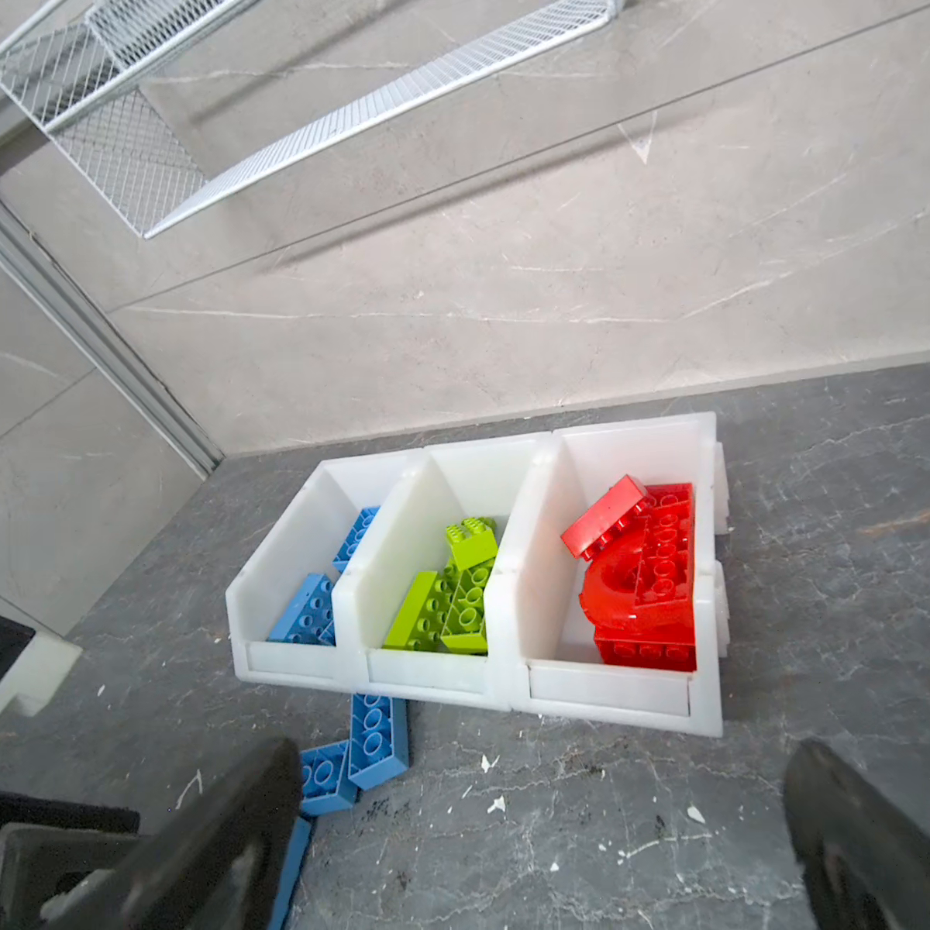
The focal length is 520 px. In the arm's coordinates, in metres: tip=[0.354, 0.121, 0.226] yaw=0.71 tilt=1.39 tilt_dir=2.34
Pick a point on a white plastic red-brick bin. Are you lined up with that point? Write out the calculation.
White plastic red-brick bin: pixel (607, 700)
Where the gripper would land if lowered vertically: below the picture
Error right in the picture ≈ -0.019 m
Error up in the picture ≈ 0.107 m
Picture right, in the arm's axes = (cos(yaw), sin(yaw)) = (cos(0.71), sin(0.71)) = (0.758, 0.652)
Picture up, in the arm's axes = (-sin(yaw), cos(yaw)) = (-0.652, 0.758)
Move = error right × picture right + error up × picture up = -0.019 × (0.758, 0.652) + 0.107 × (-0.652, 0.758) = (-0.084, 0.069) m
Target = tip + move = (0.354, 0.121) + (-0.084, 0.069) = (0.270, 0.190) m
Distance to move = √((-0.084)² + 0.069²) = 0.109 m
Lined up (within 0.02 m)? 0.109 ≥ 0.02, so no
